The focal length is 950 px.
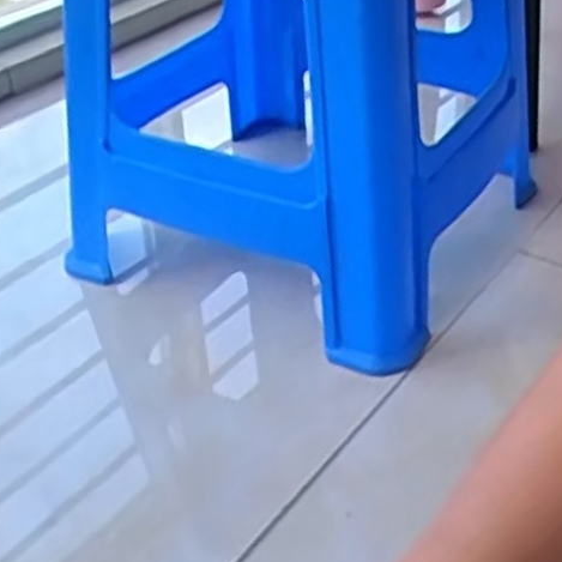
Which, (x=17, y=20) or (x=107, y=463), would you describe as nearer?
(x=17, y=20)

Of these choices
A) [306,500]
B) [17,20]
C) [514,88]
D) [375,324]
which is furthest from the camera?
[17,20]

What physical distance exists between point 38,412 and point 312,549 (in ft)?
3.56

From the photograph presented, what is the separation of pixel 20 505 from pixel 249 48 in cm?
100.8

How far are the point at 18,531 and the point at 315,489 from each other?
3.967 ft

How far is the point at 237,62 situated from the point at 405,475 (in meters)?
0.56

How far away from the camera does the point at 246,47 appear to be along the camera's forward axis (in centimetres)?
107.2

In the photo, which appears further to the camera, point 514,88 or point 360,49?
point 514,88

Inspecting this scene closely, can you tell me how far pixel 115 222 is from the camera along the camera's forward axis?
37.13 inches

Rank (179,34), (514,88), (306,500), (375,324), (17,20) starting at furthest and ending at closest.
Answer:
(179,34) → (17,20) → (514,88) → (375,324) → (306,500)

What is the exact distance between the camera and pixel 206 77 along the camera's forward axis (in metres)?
1.06

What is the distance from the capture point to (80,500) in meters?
1.85

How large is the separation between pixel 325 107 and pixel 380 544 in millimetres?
307

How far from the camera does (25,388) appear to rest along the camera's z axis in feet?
5.23

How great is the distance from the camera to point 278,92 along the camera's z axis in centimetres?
113.9

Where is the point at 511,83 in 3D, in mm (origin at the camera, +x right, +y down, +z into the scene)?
(221, -189, 894)

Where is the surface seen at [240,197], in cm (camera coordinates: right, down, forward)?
(-3.3, -6.8, 76.5)

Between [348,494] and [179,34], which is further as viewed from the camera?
[179,34]

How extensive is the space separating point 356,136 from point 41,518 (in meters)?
1.29

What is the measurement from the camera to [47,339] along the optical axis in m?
1.62

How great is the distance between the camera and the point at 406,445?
0.72 meters

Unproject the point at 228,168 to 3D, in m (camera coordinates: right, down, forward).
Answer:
(-0.043, -0.092, 0.773)

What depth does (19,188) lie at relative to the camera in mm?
1460
